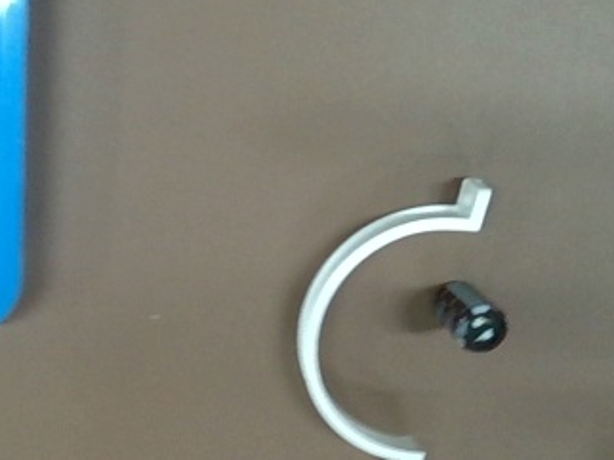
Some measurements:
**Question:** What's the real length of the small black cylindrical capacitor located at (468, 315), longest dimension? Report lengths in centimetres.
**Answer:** 5cm.

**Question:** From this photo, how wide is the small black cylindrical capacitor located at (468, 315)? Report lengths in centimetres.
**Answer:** 3cm.

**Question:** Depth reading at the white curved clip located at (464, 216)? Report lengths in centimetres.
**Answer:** 42cm.

